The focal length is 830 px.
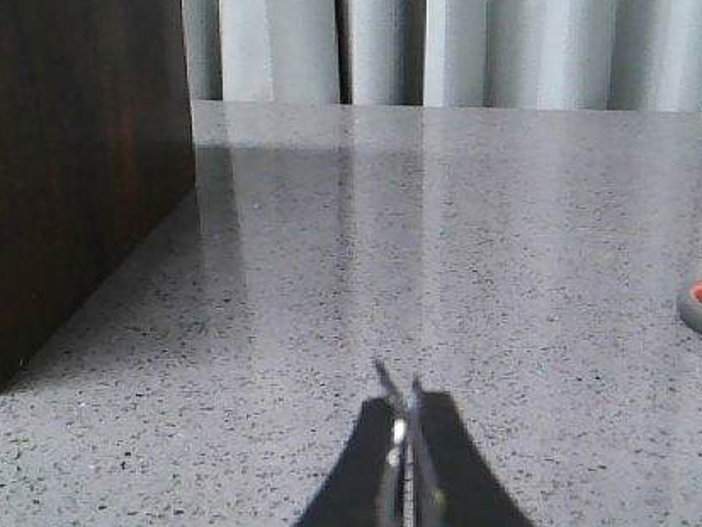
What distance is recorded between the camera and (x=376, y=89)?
2.493 feet

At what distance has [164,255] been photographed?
44.1 centimetres

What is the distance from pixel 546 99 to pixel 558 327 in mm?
443

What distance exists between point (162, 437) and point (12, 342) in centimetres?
7.7

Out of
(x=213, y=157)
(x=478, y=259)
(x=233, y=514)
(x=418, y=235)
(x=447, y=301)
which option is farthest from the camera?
(x=213, y=157)

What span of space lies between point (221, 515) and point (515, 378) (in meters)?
0.126

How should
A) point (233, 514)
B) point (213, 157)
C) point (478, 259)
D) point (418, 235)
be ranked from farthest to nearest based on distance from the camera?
1. point (213, 157)
2. point (418, 235)
3. point (478, 259)
4. point (233, 514)

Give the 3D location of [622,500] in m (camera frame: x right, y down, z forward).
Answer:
(0.084, 0.073, 0.257)

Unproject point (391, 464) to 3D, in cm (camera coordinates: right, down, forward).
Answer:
(0.5, 2.2, 9.3)

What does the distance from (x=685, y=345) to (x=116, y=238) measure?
0.270 meters

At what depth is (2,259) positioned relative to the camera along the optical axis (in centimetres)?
31.6

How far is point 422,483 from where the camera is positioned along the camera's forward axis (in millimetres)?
91

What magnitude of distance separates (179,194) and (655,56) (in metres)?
0.459

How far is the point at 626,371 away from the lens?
0.324 meters

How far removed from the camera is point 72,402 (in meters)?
0.316

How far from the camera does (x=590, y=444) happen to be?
28.2 centimetres

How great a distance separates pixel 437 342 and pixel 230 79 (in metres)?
0.497

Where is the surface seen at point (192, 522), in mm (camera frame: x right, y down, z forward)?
(-46, 76, 255)

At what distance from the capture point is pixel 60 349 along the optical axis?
352mm

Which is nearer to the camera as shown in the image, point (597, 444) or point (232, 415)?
point (597, 444)

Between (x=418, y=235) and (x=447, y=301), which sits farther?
(x=418, y=235)

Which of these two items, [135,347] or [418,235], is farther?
[418,235]

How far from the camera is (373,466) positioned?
0.092m
